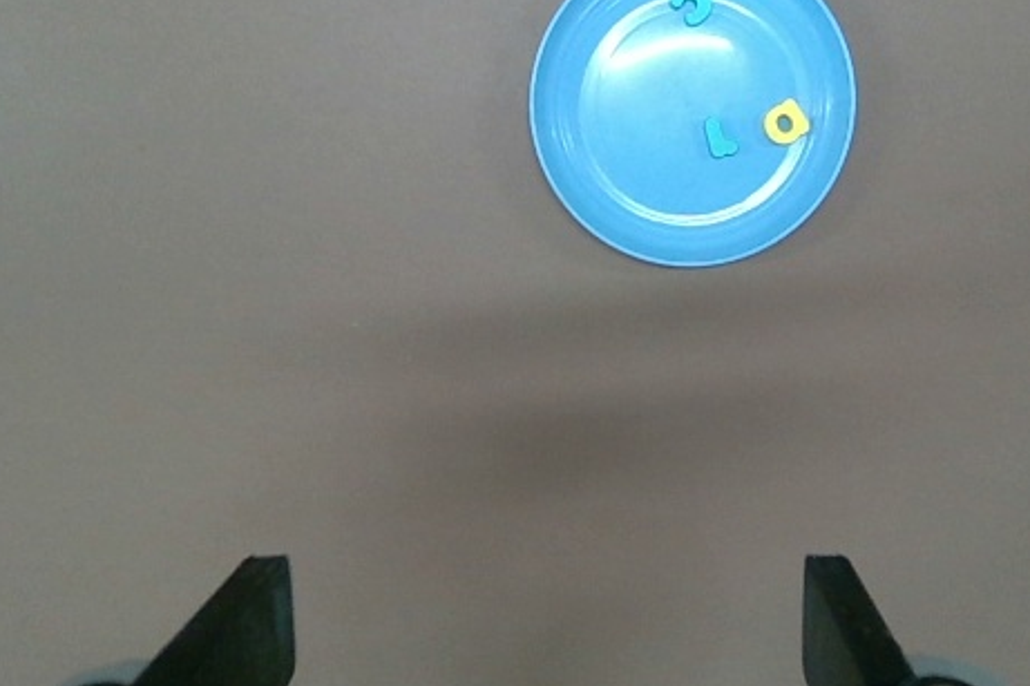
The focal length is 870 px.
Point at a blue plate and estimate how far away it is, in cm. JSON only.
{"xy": [695, 86], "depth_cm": 54.1}
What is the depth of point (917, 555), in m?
0.595
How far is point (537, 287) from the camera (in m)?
0.566
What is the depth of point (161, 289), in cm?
56.5
